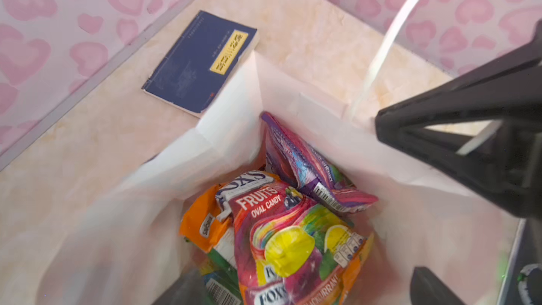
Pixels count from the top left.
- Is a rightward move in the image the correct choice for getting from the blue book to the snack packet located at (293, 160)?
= yes
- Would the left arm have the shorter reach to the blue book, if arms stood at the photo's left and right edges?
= yes
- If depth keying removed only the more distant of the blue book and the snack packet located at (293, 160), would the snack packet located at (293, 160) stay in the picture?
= yes
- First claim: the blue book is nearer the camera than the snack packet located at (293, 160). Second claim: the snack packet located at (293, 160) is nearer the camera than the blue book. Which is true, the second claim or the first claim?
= the second claim
